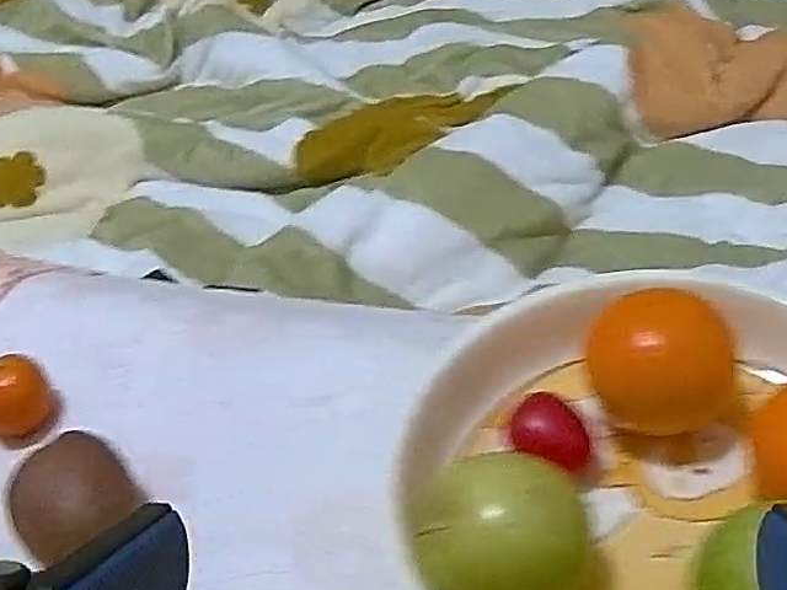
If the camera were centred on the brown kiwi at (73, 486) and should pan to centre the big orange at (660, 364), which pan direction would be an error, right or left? left
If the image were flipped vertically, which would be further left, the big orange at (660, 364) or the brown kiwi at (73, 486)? the brown kiwi
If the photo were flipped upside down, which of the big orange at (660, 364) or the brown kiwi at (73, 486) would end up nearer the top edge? the brown kiwi
